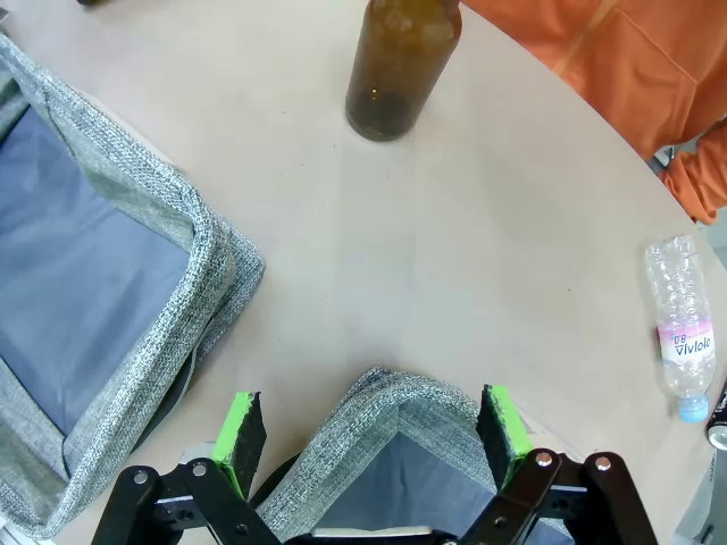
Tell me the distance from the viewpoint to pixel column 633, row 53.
Roughly 28.5 centimeters.
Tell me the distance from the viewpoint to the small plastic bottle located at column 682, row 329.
Roughly 29.7 centimeters.
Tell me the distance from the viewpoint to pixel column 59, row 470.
Roughly 20.2 centimeters.
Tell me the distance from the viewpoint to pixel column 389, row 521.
Roughly 24.8 centimeters.
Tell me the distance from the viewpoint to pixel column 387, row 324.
Roughly 27.3 centimeters.
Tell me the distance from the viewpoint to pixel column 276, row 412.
Roughly 25.3 centimeters.
